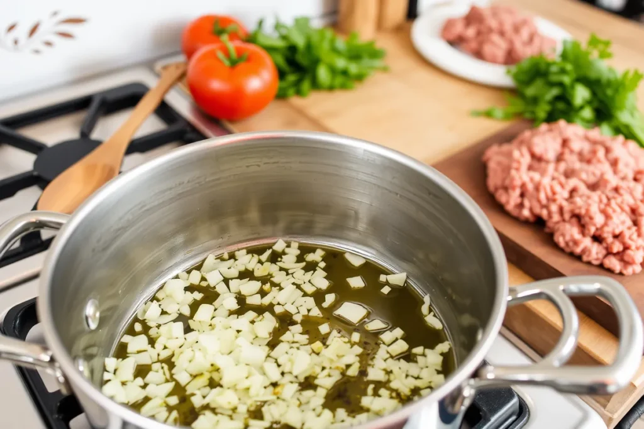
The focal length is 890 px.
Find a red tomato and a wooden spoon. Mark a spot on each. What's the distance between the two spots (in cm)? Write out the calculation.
Red tomato: at (232, 80), depth ≈ 85.8 cm
Wooden spoon: at (104, 153), depth ≈ 81.5 cm
Offset in the image plane ≈ 13.4 cm
Depth offset = 85.8 − 81.5 = 4.3 cm
Distance = √(offset in the image plane² + depth offset²) = √(13.4² + 4.3²) = 14.1 cm
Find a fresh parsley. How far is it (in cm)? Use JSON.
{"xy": [316, 57], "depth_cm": 94.4}
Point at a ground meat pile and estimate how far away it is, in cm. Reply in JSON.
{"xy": [497, 35], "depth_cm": 98.5}
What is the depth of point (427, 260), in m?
0.762
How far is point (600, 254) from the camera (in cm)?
74.9
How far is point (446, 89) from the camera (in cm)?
97.3
